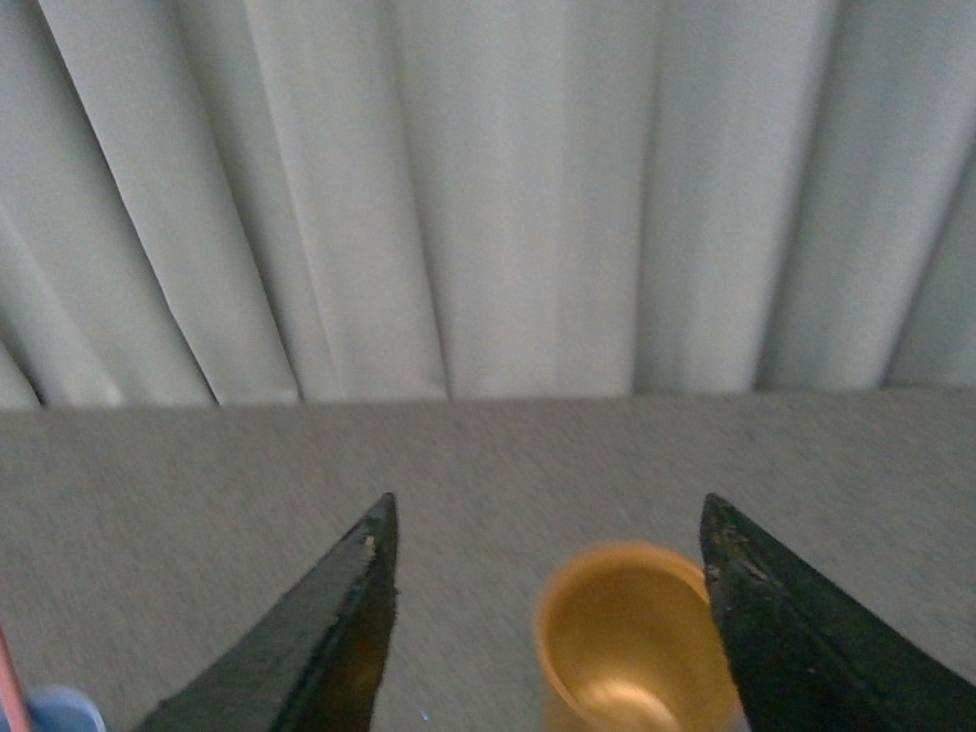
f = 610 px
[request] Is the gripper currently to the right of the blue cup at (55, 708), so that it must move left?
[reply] Yep.
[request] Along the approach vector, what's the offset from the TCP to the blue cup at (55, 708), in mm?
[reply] 71 mm.
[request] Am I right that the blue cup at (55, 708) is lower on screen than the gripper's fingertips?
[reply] Yep.
